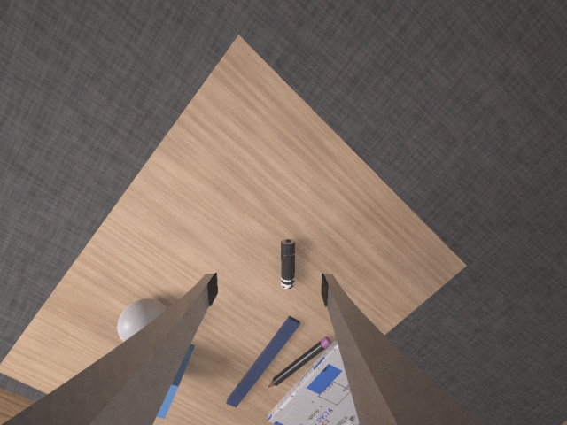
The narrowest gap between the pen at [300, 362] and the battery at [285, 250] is 3 in.
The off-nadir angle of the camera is 16 degrees.
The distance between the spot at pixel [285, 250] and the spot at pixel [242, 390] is 8 in.
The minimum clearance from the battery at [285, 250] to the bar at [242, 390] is 2 in.
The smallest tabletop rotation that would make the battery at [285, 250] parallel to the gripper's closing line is 89 degrees.
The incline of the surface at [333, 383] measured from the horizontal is 0 degrees.
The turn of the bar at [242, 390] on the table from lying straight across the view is 58 degrees.
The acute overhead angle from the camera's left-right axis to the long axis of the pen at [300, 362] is 44 degrees.
